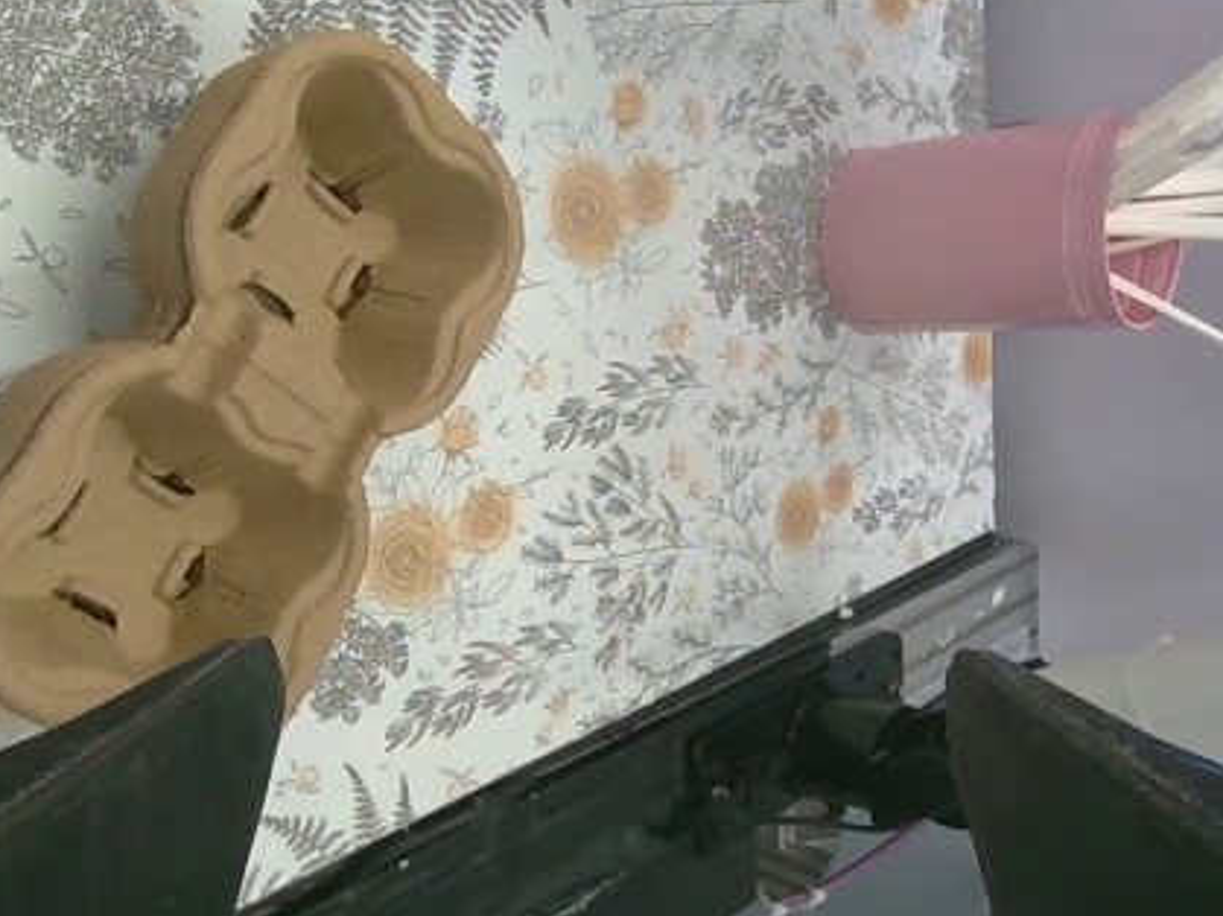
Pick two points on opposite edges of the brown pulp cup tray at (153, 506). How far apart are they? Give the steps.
True span: about 21.1 cm
Opposite edges: (42, 720), (439, 91)
Span in the image = sqrt((439 - 42)^2 + (720 - 91)^2) = 744 px
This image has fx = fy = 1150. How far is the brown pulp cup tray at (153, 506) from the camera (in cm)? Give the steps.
Depth = focal length * true span / span in the image = 1150 * 21.1 / 744 = 32.6 cm
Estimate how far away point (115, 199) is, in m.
0.359
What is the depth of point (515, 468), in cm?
48.8
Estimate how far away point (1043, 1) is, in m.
0.742
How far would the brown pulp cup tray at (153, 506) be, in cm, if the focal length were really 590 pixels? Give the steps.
Depth = focal length * true span / span in the image = 590 * 21.1 / 744 = 16.7 cm
